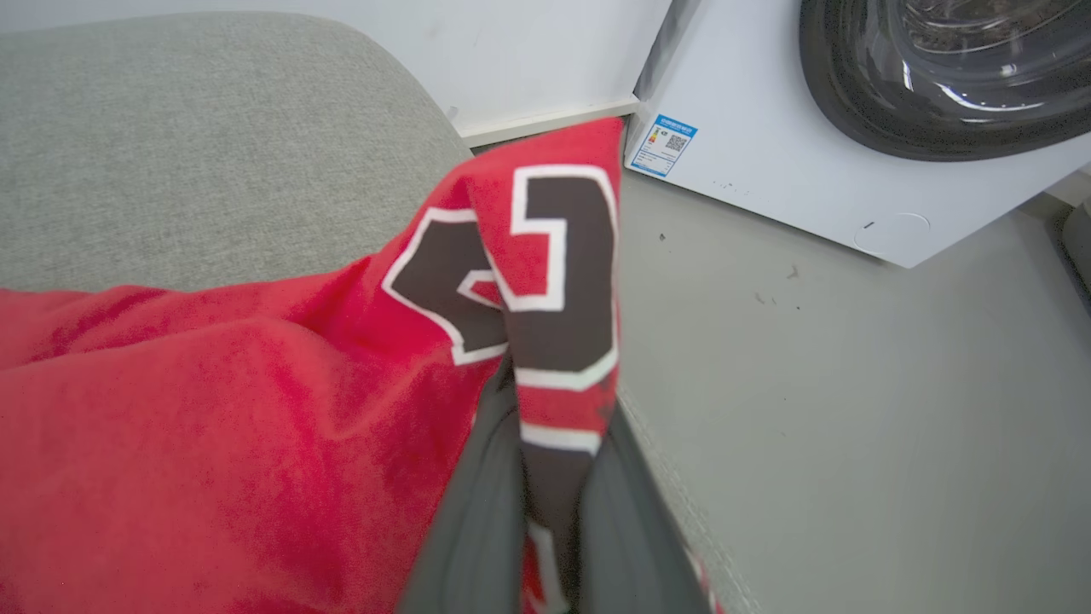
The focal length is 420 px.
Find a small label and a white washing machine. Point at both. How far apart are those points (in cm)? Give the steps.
Small label: pixel (668, 137), depth ~ 72.5 cm
White washing machine: pixel (873, 118), depth ~ 59.9 cm
Difference in the image plane ~ 27.2 cm
Depth difference = 72.5 - 59.9 = 12.6 cm
Straight-line distance = sqrt(difference in the image plane**2 + depth difference**2) = sqrt(27.2**2 + 12.6**2) = 30.0 cm
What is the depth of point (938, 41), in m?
0.499
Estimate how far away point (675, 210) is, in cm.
80.1
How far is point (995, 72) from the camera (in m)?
0.500
